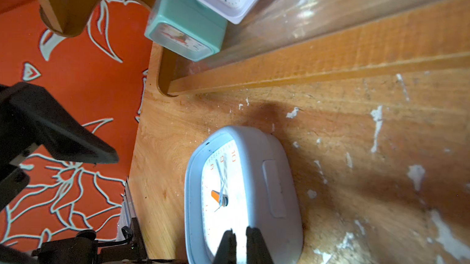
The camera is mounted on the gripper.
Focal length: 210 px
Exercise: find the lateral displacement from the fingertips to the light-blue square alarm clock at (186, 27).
left 4.7 centimeters

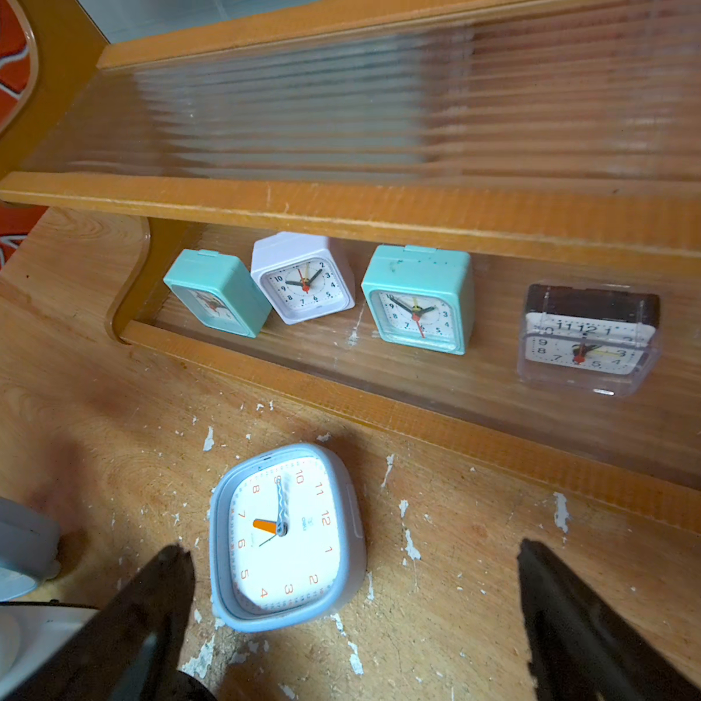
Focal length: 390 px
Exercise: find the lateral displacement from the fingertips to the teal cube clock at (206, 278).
left 10.8 centimeters

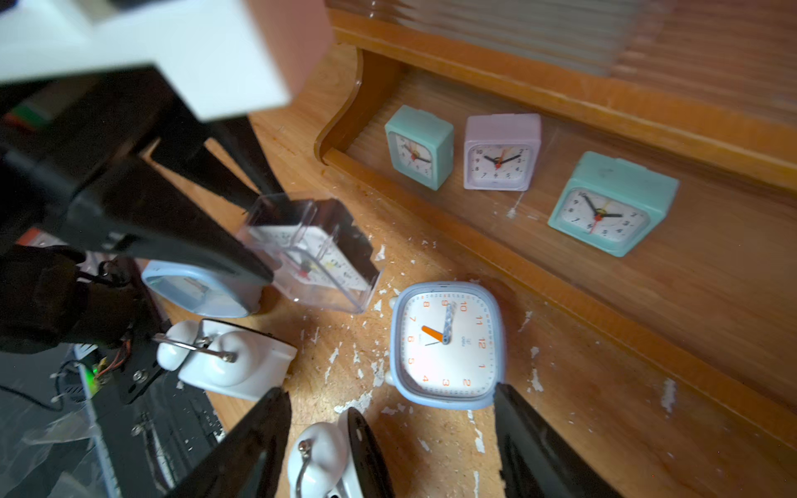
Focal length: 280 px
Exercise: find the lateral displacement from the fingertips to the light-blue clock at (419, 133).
right 2.4 centimeters

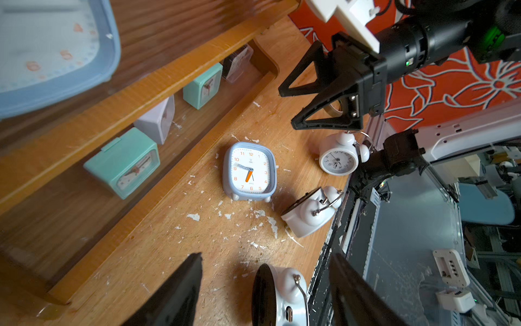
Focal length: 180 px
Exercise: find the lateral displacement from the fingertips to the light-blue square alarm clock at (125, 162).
left 14.2 centimeters

